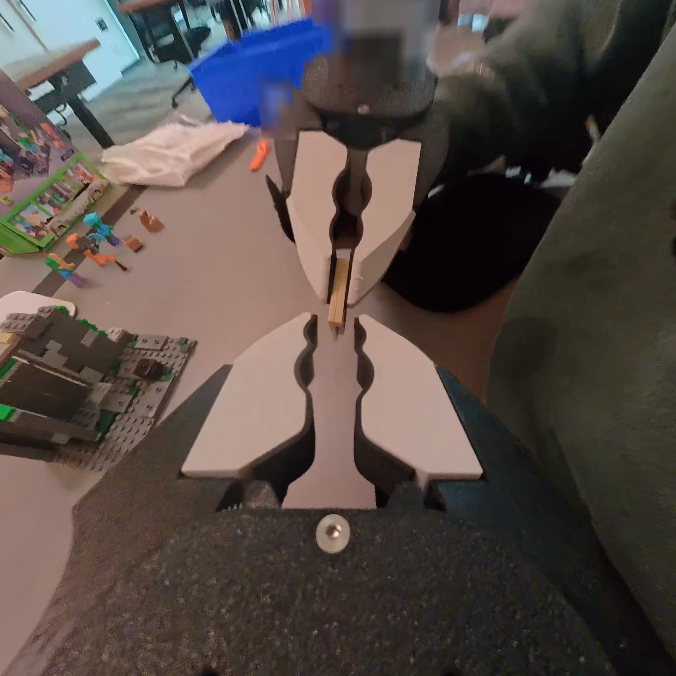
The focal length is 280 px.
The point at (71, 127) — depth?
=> roughly 3.322 meters
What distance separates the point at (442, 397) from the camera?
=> roughly 0.083 meters
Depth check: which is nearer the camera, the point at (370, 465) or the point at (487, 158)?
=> the point at (370, 465)
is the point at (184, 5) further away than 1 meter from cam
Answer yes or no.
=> yes
